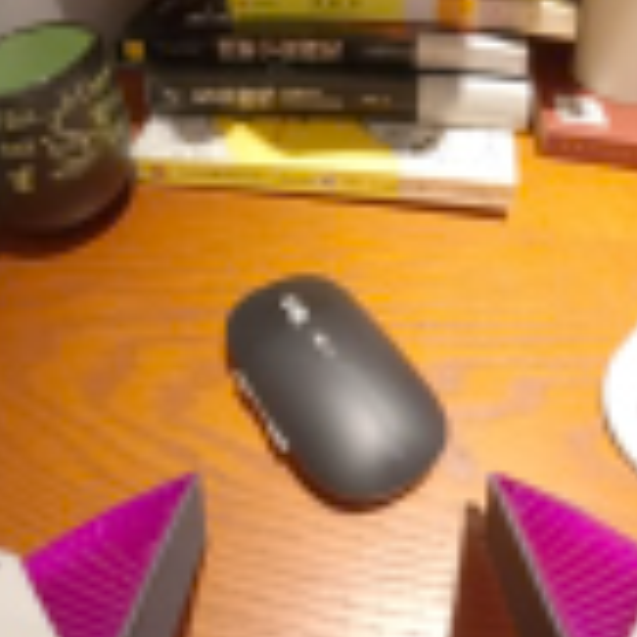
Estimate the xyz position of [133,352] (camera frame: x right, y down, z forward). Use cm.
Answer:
(-8.3, 1.7, 26.3)

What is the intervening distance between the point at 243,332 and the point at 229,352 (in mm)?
11

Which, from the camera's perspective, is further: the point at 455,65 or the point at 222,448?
the point at 455,65

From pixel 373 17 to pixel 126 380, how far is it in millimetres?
236

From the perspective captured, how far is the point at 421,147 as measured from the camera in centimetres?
31.0

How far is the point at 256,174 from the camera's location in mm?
317

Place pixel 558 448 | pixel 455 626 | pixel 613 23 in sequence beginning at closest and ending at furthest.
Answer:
pixel 455 626 < pixel 558 448 < pixel 613 23

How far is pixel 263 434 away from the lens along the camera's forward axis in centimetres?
23.7

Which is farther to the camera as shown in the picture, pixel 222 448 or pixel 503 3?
pixel 503 3

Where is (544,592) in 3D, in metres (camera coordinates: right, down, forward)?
(0.043, 0.054, 0.101)

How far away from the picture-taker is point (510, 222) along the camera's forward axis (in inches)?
12.22

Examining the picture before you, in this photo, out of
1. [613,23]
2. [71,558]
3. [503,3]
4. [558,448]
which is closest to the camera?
[71,558]

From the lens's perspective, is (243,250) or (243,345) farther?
(243,250)

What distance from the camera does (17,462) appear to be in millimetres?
226

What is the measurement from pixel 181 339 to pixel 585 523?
0.192 m

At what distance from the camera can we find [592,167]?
342 millimetres

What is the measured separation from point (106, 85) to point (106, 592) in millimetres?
242

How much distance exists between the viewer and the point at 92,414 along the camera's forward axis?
0.242 metres

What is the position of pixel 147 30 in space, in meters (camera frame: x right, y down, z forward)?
(-0.107, -0.173, 0.326)

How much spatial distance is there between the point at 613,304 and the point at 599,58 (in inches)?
7.02

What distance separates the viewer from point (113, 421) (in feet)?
0.789

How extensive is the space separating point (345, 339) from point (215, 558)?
3.75 inches

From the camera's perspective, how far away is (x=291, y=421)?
21.5 cm
